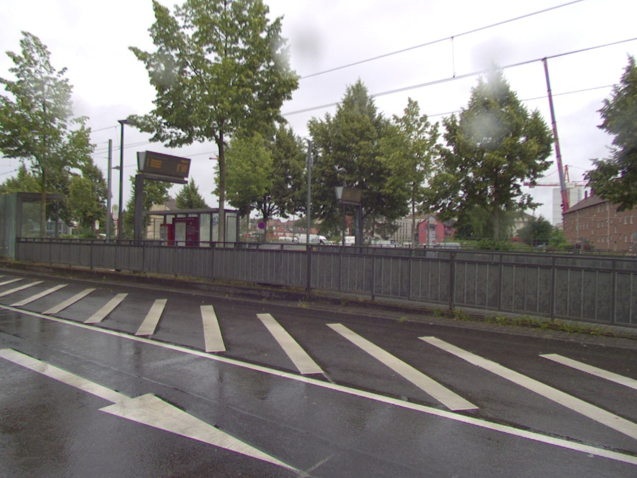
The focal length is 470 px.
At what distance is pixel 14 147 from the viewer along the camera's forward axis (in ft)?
54.4

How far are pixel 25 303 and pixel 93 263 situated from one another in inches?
173

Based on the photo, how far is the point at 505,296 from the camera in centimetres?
737

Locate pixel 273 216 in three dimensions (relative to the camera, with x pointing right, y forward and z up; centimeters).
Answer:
(-398, 4102, 189)

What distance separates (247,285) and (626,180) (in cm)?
2427

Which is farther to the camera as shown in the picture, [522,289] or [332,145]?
[332,145]

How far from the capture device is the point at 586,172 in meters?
27.8

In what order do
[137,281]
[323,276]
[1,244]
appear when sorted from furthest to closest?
1. [1,244]
2. [137,281]
3. [323,276]

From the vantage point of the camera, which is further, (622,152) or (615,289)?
(622,152)

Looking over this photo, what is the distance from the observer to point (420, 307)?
319 inches

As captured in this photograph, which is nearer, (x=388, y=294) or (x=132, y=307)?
(x=388, y=294)

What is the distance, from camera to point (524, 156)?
2956 centimetres

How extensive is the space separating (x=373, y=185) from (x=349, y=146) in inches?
123

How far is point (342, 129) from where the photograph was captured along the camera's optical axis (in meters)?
33.4

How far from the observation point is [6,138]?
623 inches

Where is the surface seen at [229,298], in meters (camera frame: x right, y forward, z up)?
(-1.89, 10.02, -1.24)

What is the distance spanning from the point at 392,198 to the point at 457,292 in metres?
27.0

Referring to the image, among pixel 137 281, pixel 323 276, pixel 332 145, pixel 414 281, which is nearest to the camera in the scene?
pixel 414 281

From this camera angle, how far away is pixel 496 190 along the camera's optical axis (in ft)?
101

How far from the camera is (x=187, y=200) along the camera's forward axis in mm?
47421

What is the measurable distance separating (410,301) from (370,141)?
1016 inches

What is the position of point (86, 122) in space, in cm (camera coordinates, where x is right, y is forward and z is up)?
(-899, 1758, 439)

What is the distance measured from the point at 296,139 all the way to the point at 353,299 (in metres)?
34.7
